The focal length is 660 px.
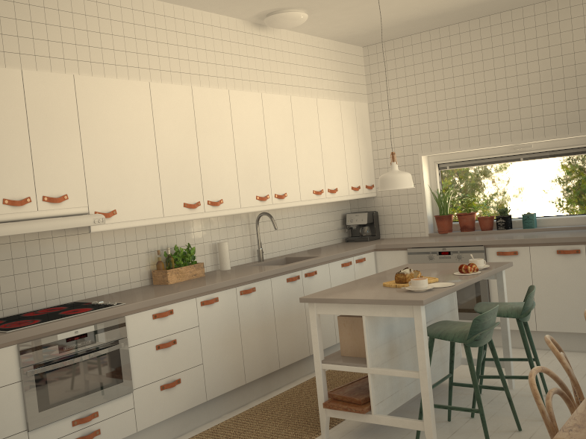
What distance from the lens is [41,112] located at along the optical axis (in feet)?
12.3

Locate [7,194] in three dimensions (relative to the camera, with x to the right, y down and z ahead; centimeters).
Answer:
(-155, -14, 354)

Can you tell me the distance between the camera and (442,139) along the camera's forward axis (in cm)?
637

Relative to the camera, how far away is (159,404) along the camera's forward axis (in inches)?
159

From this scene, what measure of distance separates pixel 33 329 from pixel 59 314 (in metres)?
0.35

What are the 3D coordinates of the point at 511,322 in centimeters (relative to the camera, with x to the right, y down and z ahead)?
(182, 86, 557)

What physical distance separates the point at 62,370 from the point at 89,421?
355 millimetres

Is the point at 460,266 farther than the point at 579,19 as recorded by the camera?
No

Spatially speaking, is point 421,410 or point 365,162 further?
point 365,162

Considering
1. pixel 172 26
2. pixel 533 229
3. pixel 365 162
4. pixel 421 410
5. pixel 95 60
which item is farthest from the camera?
pixel 365 162

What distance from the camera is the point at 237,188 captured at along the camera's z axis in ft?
16.6

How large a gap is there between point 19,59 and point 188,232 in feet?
6.19

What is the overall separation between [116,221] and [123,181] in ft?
0.88

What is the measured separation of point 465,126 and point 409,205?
945mm

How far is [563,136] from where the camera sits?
5.73 m

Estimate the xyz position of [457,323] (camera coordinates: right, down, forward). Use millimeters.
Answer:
(940, 592, 3810)

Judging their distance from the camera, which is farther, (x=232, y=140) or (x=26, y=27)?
(x=232, y=140)

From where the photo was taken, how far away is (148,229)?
4.76 metres

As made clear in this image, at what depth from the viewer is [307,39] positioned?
5.99 meters

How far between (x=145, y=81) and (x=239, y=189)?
1147mm

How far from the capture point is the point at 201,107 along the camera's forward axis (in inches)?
189

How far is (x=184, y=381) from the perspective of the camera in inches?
166

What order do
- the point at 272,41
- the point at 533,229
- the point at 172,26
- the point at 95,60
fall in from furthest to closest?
the point at 533,229
the point at 272,41
the point at 172,26
the point at 95,60
